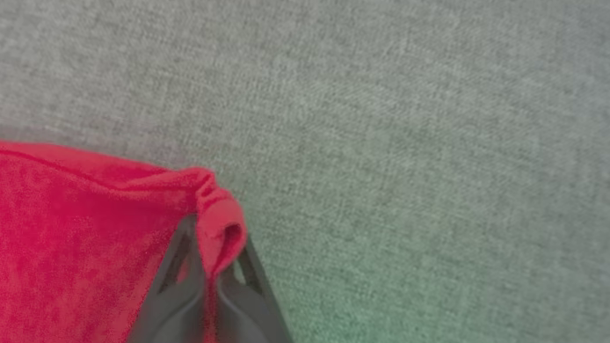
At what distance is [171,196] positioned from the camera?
0.102 metres

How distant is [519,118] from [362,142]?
49 mm

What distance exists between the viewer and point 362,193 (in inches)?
4.95

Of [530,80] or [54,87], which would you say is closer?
[54,87]

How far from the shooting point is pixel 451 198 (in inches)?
5.26

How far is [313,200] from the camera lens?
121mm

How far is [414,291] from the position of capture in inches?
4.99

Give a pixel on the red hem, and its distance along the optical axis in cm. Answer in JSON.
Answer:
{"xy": [206, 187], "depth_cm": 9.9}

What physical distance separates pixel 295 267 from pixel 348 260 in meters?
0.014

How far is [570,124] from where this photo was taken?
0.149m

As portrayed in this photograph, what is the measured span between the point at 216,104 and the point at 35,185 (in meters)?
0.051

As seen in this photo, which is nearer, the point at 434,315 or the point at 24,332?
the point at 24,332

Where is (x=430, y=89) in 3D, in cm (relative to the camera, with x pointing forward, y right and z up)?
(13.6, 3.5, 2.4)

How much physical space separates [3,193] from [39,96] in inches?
1.09

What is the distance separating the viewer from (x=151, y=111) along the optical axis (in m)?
0.112

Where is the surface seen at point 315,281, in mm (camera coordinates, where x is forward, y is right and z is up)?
(119, 2, -29)

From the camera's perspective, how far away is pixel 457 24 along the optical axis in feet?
0.467
